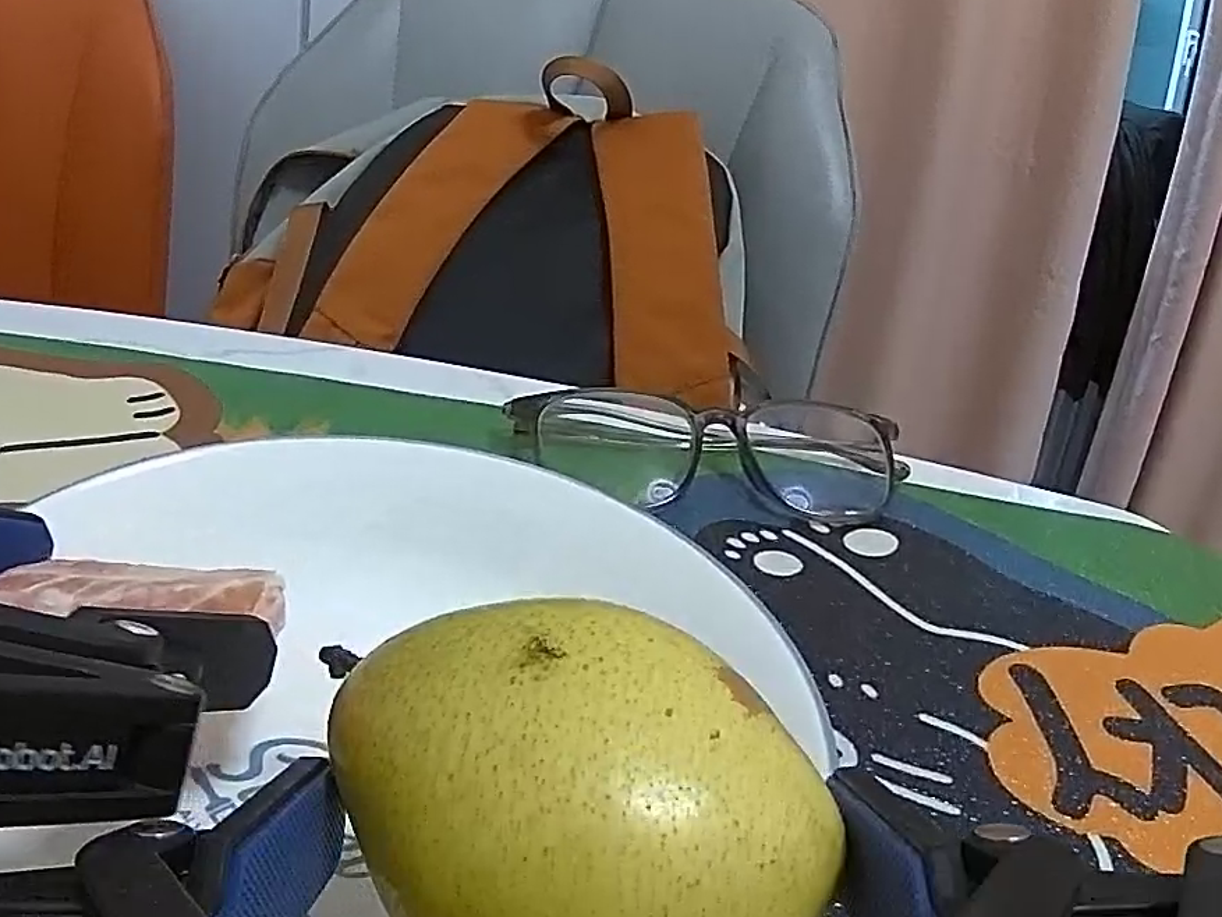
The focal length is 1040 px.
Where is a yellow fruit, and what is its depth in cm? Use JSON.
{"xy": [598, 838], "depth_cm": 10.4}
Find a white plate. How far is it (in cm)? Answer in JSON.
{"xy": [382, 535], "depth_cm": 26.2}
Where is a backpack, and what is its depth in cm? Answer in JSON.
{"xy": [544, 240], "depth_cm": 62.9}
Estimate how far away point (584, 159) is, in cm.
65.5
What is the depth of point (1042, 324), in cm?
135.3
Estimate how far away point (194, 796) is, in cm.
20.7
